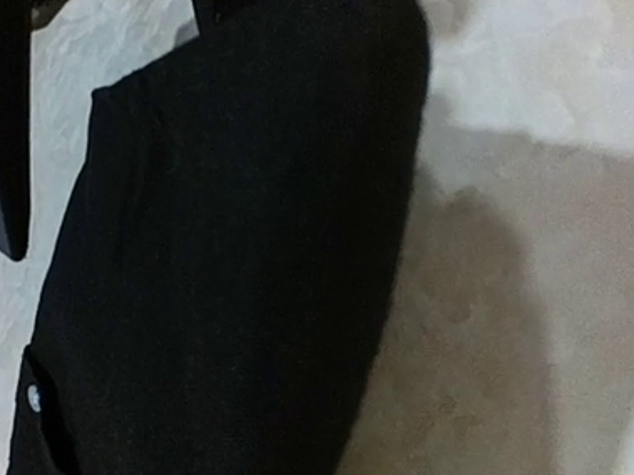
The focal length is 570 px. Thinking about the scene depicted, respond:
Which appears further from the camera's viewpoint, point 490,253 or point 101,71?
point 101,71

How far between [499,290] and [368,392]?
4.7cm

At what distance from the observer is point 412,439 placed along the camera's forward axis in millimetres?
146

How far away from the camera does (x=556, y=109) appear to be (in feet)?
0.450

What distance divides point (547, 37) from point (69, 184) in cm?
27.3

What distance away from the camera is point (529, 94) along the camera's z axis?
0.467 ft

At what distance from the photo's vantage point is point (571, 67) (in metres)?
0.135

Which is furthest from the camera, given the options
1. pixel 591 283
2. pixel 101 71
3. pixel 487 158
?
pixel 101 71

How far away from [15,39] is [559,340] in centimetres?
13.7

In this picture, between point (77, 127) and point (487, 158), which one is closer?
point (487, 158)

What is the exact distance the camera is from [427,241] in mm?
156

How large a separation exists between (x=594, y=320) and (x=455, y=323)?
0.122 feet

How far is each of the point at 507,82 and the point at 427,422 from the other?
0.093 meters

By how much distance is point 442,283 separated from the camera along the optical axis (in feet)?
0.494

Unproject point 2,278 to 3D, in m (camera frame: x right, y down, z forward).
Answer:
(-0.227, 0.032, 0.369)

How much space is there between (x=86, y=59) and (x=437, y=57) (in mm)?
265

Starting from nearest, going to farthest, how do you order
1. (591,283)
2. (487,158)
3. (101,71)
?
(591,283)
(487,158)
(101,71)

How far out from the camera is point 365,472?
0.153 meters

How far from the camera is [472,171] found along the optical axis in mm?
150

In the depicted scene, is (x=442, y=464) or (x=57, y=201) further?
(x=57, y=201)

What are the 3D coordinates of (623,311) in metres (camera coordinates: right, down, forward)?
(0.070, 0.017, 0.118)

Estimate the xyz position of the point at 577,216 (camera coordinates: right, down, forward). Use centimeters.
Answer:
(6.4, -0.5, 12.9)

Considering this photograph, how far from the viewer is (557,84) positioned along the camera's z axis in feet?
0.450
